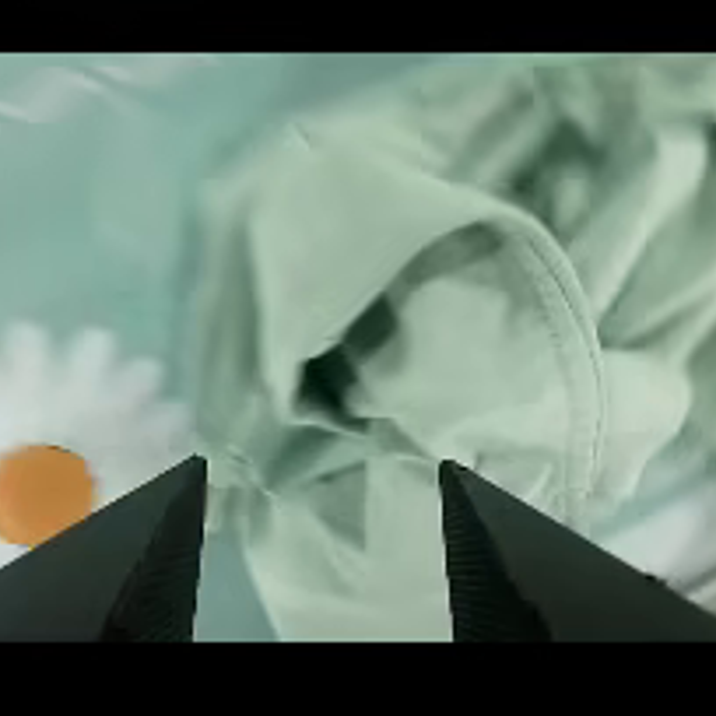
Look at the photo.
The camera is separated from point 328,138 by 283 millimetres.
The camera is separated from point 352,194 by 294 millimetres.
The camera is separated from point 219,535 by 316 millimetres.
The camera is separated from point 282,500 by 323 millimetres.
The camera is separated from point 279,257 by 290 millimetres.
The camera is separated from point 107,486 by 291 millimetres.
